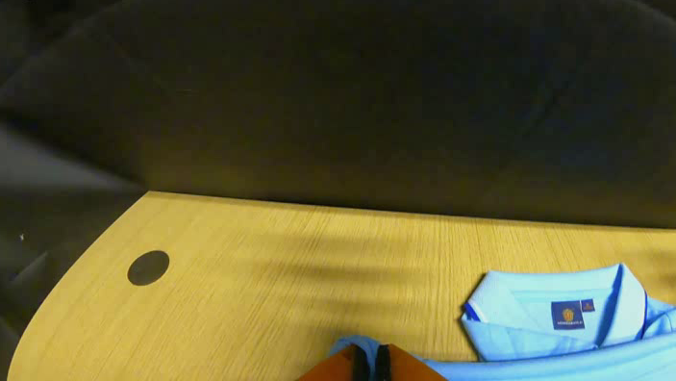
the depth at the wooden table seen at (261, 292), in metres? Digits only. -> 0.247
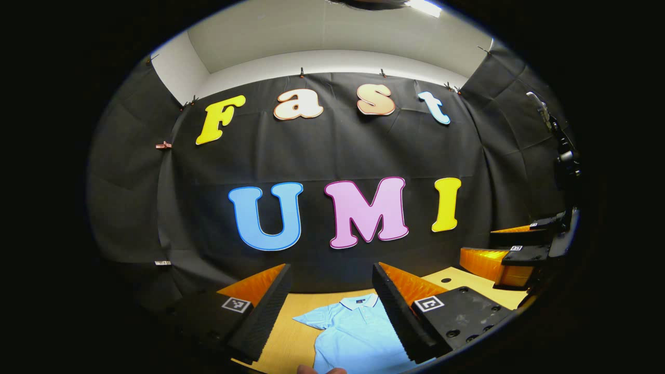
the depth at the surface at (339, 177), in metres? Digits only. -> 0.636
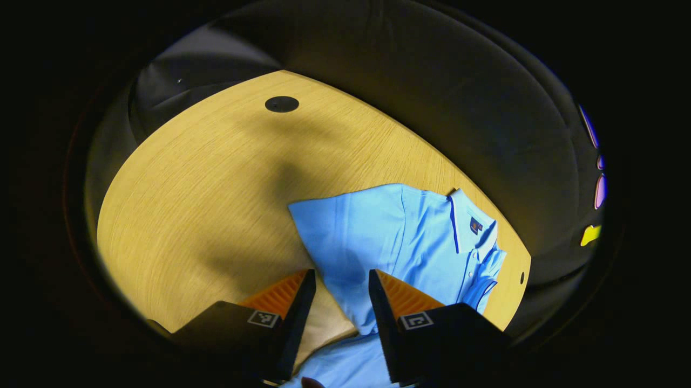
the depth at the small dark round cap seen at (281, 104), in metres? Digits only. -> 0.221
